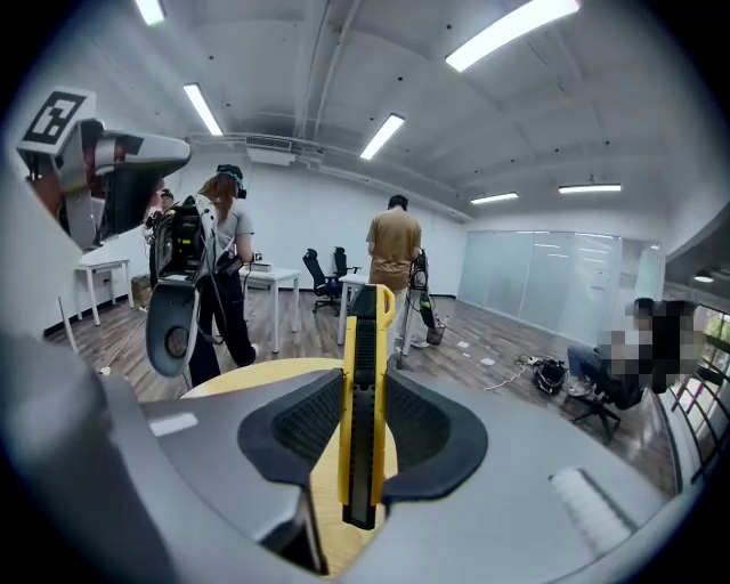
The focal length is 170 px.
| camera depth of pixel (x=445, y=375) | 138.6 centimeters |
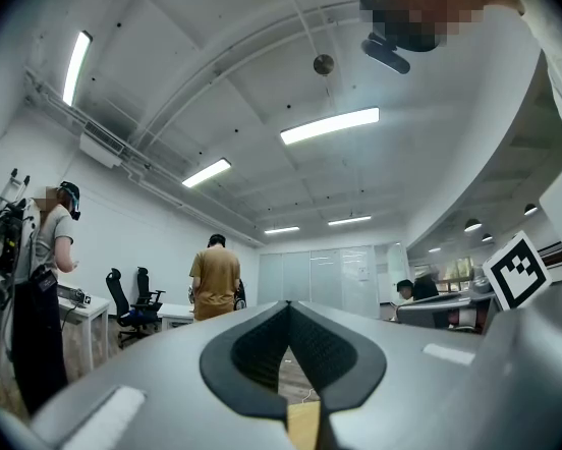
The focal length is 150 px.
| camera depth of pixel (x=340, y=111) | 187.1 centimeters |
